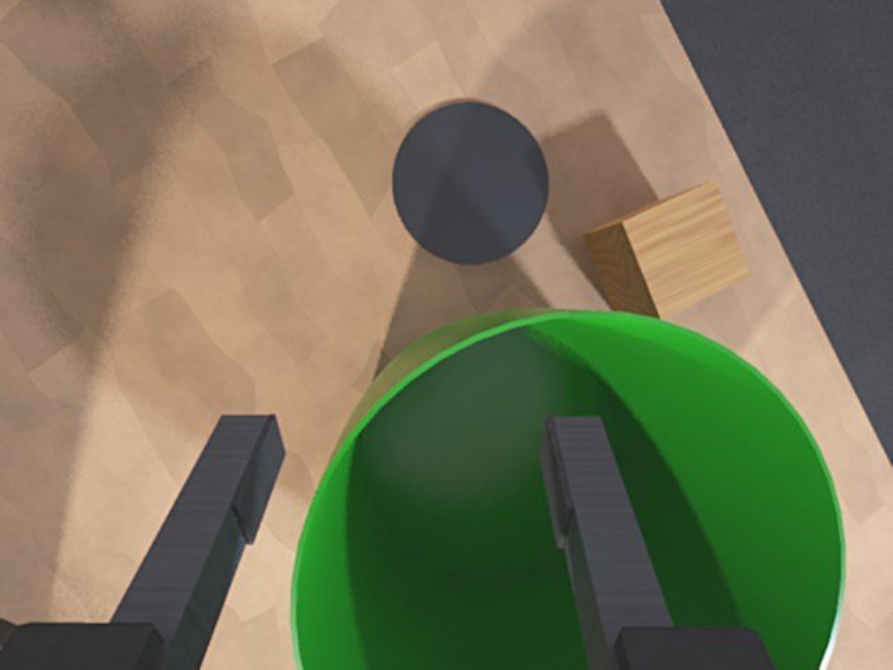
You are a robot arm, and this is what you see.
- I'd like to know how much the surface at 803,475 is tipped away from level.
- 90°.
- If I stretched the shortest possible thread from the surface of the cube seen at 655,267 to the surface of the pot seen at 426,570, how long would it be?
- 2.9 cm.
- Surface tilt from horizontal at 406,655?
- 87°.
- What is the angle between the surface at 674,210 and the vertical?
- 89°.
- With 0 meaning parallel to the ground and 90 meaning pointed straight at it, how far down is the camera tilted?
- 82°.
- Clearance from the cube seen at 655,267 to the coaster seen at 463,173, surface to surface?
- 3.1 cm.
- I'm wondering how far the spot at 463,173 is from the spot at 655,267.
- 13.3 cm.
